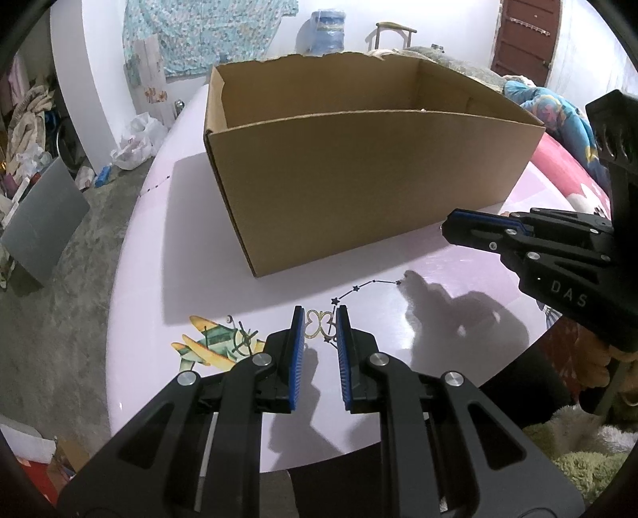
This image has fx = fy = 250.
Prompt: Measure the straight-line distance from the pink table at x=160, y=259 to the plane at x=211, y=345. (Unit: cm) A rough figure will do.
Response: around 9cm

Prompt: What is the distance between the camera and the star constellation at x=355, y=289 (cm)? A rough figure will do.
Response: around 17cm

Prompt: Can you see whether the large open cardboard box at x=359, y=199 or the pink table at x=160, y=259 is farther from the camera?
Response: the pink table

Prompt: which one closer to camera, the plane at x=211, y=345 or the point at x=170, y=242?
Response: the plane at x=211, y=345

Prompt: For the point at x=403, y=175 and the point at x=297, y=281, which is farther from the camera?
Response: the point at x=297, y=281

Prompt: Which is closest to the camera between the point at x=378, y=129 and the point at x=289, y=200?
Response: the point at x=378, y=129

